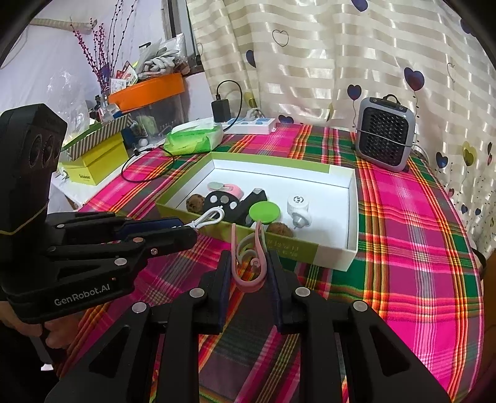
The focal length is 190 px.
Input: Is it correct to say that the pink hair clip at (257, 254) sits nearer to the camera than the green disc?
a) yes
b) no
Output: a
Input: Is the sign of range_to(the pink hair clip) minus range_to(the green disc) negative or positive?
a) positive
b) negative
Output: b
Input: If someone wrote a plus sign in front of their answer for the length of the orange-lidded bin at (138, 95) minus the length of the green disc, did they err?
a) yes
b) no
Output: b
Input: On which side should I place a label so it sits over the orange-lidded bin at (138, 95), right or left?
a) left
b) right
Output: a
